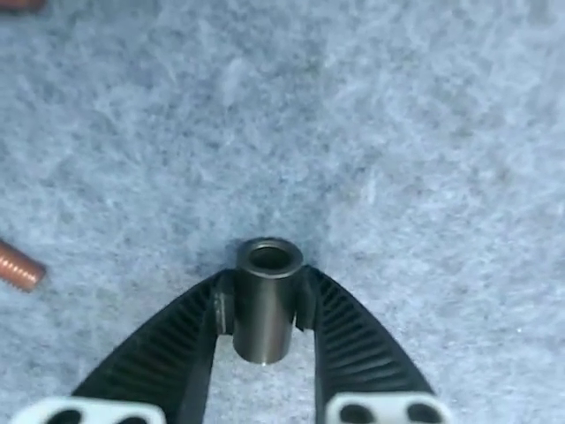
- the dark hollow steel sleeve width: 0.017 m
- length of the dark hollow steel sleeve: 0.038 m
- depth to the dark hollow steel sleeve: 0.113 m
